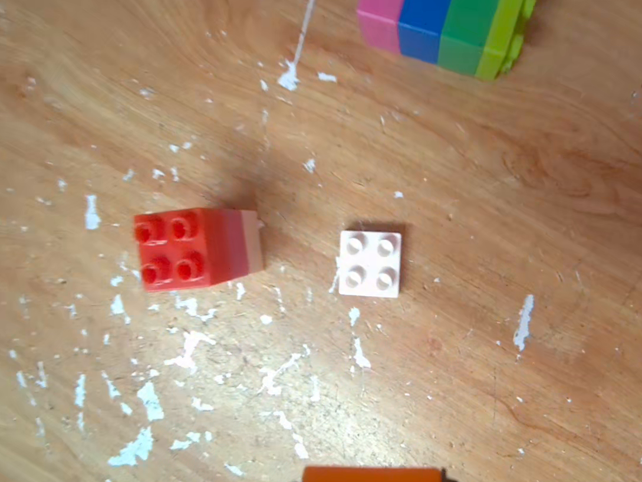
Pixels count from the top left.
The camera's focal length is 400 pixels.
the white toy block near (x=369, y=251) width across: 3.2 cm
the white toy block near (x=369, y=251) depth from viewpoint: 20.7 cm
